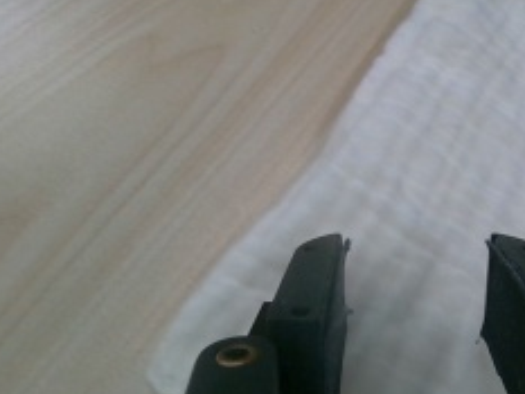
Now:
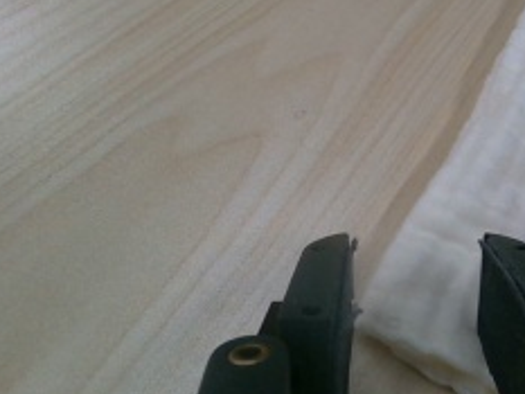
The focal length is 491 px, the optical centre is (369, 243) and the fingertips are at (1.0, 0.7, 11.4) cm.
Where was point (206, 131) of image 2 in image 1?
[178, 45]
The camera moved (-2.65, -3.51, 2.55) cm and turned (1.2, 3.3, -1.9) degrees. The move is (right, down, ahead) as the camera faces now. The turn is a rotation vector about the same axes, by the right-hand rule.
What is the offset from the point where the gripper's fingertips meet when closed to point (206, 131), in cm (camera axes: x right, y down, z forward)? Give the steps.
In image 1: (178, 45)
Lens distortion: small
With the camera's turn undone = (178, 45) rotated by (-1.2, -3.3, 1.9) degrees = (153, 45)
Disparity in y = 45 − 131 = -86 px
Pixels from centre = 45 − 243 = -198 px
Depth = (focal length × move down − pixels from centre × move ahead) / disparity = (491 × (-3.51) − (-198) × 2.55) / (-86) = (-1723.41 − (-504.9)) / (-86) = -1218.51 / (-86) = 14.2 cm
Right of the camera = (x − centre x) × depth / focal length = (206 − 369) × 14.2 / 491 = -4.7 cm
Down from the camera = (y − centre y) × depth / focal length = (131 − 243) × 14.2 / 491 = -3.2 cm
From the fingertips = (right, down, depth) − fingertips = (-4.7, -3.2, 14.2) − (1.0, 0.7, 11.4) = (-5.7, -3.9, 2.8) cm
Would the fingertips close on that exact spot? no
